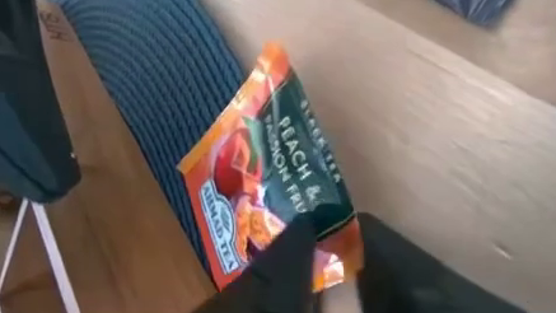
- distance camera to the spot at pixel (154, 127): 0.159 meters
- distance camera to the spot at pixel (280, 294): 0.064 meters
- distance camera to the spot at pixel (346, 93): 0.101 meters
